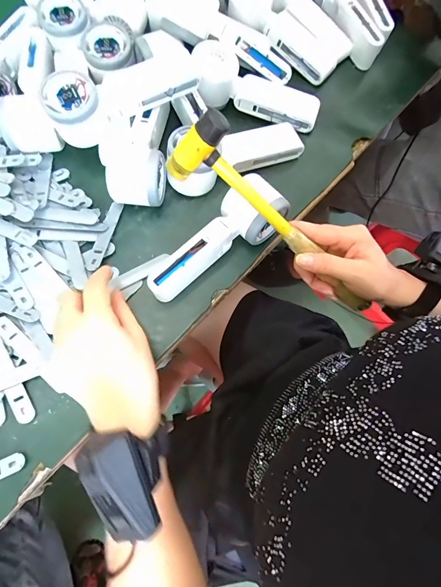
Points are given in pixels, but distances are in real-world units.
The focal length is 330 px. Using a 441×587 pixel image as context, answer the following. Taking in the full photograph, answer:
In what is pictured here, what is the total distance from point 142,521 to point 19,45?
1.750 feet

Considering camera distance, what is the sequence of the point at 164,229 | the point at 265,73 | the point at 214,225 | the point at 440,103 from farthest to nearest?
the point at 440,103, the point at 265,73, the point at 164,229, the point at 214,225

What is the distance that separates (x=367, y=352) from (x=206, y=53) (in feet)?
1.269

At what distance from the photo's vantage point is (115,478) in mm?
199

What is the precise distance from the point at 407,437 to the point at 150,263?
0.275 metres

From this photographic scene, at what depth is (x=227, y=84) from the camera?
0.407 m

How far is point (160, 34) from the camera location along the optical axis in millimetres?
399

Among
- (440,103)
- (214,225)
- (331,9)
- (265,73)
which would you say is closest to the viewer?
(214,225)

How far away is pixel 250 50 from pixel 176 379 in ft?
2.197

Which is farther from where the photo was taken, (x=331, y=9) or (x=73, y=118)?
(x=331, y=9)

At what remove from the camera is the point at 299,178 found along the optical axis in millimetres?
437

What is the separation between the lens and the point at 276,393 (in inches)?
17.49

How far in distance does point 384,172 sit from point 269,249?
37.5 centimetres

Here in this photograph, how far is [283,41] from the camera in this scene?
446 mm

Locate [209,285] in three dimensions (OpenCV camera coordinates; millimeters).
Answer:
(-12, -9, 363)

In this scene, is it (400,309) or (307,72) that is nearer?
(400,309)

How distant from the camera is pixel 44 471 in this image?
29.9 centimetres

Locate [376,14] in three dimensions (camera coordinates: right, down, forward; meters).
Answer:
(0.213, -0.382, 0.454)

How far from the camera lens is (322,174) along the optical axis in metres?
0.434

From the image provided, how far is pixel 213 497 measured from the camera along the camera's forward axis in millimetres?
410

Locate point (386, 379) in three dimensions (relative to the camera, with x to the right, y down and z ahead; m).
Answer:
(0.109, 0.056, 0.218)

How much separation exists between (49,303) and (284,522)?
0.283 metres

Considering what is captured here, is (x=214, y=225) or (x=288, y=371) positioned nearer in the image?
(x=214, y=225)
